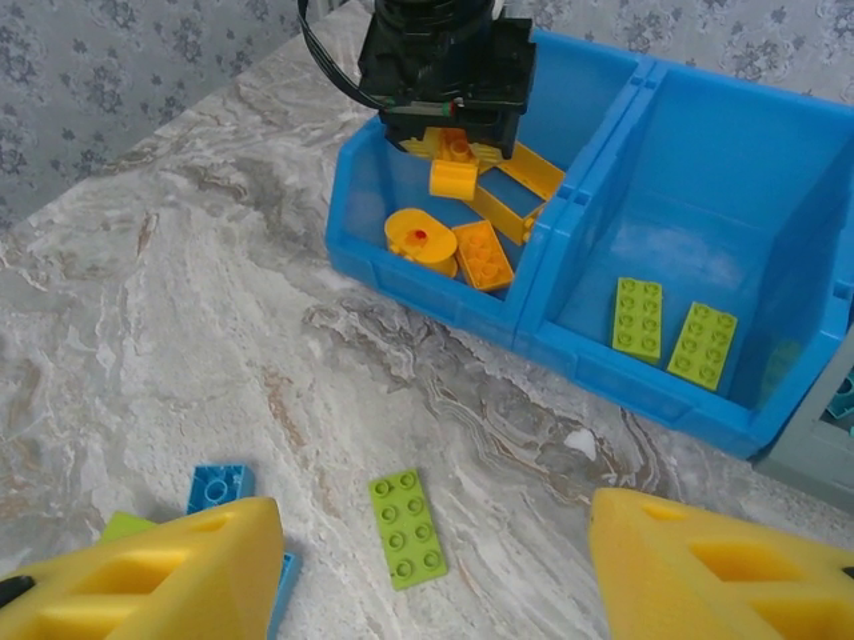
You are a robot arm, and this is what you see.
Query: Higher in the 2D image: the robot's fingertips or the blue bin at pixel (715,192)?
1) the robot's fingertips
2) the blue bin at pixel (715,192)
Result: 2) the blue bin at pixel (715,192)
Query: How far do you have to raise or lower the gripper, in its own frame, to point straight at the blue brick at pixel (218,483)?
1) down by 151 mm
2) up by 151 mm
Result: 1) down by 151 mm
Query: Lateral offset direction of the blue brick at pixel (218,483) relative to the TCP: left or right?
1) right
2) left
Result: 2) left
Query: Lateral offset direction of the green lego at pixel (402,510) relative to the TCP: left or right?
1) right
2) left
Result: 2) left
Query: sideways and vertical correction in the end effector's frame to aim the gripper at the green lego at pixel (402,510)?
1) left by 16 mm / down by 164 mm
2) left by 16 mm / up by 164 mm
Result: 1) left by 16 mm / down by 164 mm
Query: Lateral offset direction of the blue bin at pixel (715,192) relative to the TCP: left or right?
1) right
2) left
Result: 1) right
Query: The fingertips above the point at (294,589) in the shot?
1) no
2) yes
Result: 2) yes
